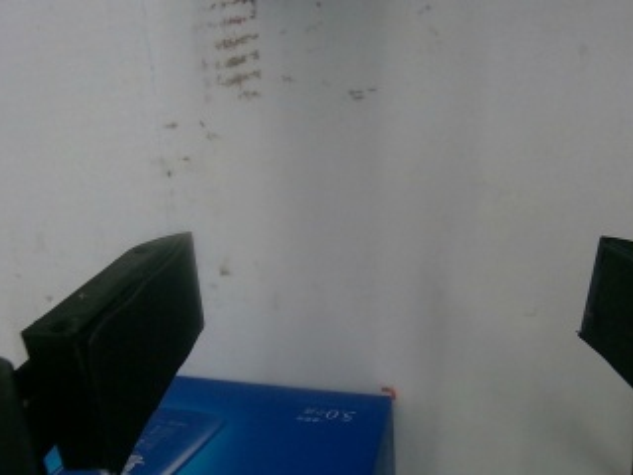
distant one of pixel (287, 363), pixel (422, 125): pixel (287, 363)
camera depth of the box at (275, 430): 25.0 cm
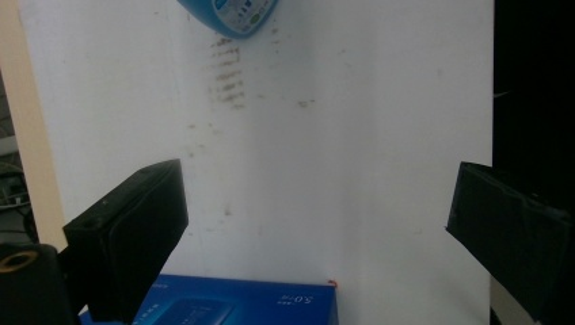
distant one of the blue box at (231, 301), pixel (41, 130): pixel (41, 130)
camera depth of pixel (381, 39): 26.0 cm
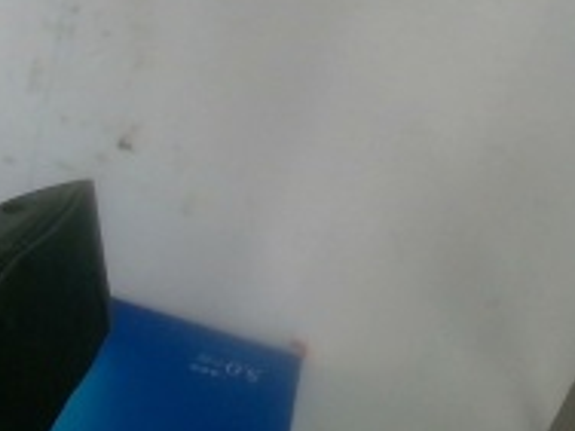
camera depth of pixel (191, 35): 29.9 cm
